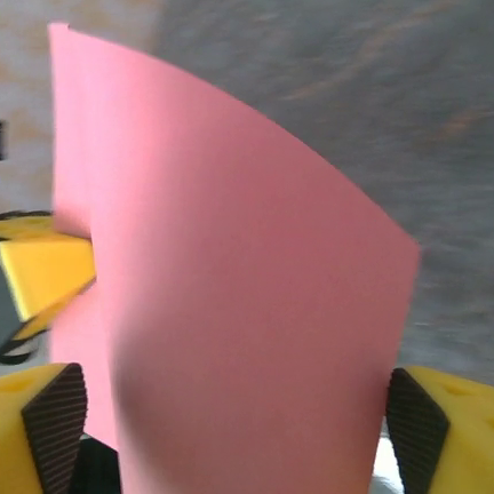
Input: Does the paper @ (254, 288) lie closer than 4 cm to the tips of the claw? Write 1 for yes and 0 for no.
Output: 1
